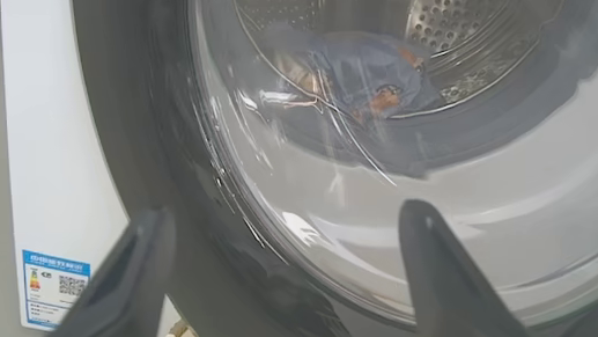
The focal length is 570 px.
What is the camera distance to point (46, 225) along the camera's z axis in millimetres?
523

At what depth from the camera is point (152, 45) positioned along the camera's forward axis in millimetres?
388

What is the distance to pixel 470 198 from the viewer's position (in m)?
0.491

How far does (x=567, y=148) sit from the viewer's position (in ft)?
1.531

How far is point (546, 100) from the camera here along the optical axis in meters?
0.451

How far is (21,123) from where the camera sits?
0.457 m

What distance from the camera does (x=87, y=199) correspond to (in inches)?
19.87

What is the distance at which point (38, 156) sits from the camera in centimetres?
48.0
